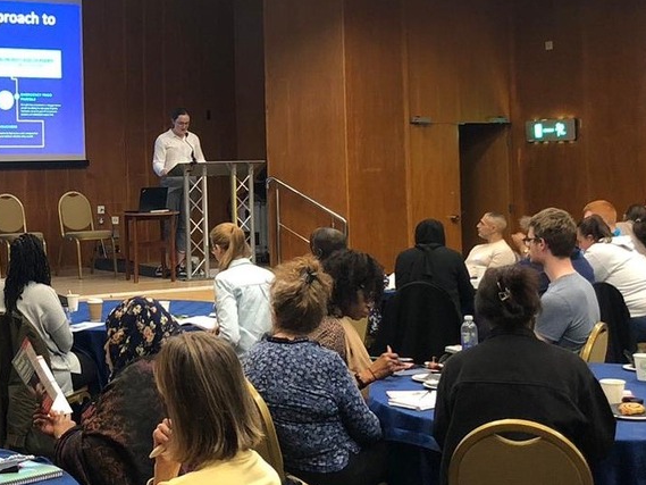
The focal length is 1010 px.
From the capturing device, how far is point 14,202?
11.1 meters

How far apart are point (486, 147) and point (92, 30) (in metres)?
4.97

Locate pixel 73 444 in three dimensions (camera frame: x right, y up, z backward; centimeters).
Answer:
(-71, -58, -284)

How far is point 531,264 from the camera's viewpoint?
565cm

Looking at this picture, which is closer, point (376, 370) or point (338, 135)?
point (376, 370)

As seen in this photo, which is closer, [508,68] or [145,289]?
[145,289]

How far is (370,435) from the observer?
3357 millimetres

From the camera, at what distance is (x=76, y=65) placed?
11.6 meters

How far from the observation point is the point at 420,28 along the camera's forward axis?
37.7 ft

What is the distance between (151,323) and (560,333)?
189cm

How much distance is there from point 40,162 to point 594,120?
6326 mm

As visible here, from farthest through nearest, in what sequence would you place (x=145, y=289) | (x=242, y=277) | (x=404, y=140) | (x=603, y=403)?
(x=404, y=140)
(x=145, y=289)
(x=242, y=277)
(x=603, y=403)

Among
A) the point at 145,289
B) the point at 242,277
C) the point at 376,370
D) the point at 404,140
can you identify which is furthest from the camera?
the point at 404,140

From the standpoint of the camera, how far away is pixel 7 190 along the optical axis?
1135cm

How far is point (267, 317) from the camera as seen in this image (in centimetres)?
503

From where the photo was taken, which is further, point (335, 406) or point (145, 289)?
point (145, 289)

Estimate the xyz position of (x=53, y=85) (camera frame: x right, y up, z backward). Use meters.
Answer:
(-3.11, 1.82, -11.46)

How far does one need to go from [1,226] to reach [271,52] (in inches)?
141

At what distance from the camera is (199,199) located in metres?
11.2

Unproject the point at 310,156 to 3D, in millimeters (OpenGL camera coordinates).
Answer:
(-140, 952, -11180)

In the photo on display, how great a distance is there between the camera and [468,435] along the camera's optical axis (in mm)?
2713

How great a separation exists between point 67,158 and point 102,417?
363 inches

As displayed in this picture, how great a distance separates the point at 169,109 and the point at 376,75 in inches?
114
